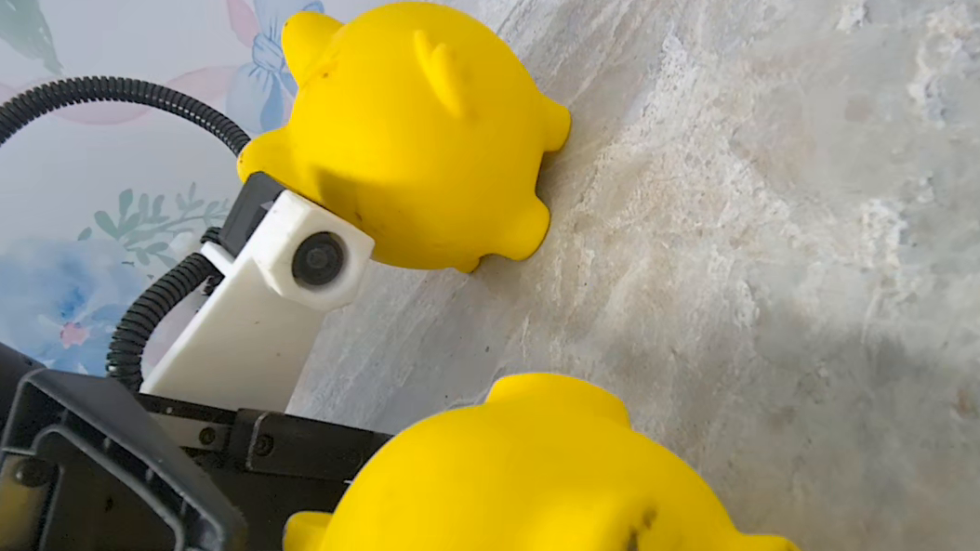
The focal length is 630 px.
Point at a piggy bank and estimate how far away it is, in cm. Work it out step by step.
Location: (421, 130)
Opposite edges: (297, 94), (536, 176)
Apparent size = √((536 - 297)² + (176 - 94)²) = 253 px
Actual size ≈ 9.4 cm
Depth = focal length · actual size / apparent size = 630 · 9.4 / 253 = 23.4 cm
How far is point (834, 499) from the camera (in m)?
0.152
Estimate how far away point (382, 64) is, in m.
0.226
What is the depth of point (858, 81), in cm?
18.1
